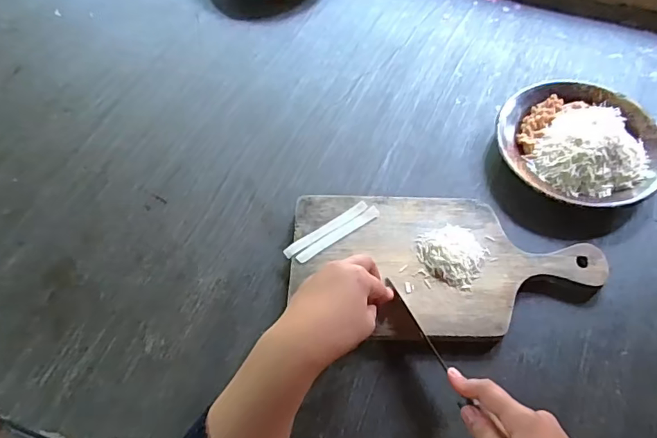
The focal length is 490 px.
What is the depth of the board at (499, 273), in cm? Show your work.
Edges: (289, 264), (608, 279)
Actual span ≈ 31.9 cm
Apparent span = sqrt((608 - 289)^2 + (279 - 264)^2) = 319 px
Depth = focal length * actual span / apparent span = 490 * 31.9 / 319 = 49.0 cm
